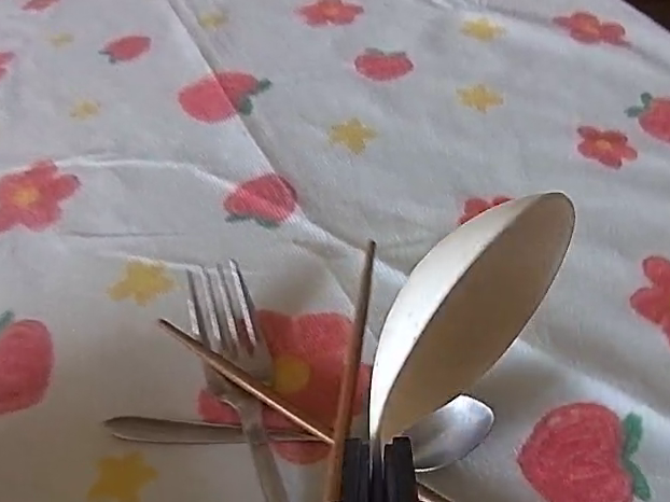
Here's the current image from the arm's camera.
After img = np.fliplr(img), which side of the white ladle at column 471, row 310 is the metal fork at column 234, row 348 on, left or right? right
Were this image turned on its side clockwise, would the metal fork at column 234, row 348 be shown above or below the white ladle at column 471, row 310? above
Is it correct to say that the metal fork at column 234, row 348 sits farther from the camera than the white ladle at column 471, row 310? yes
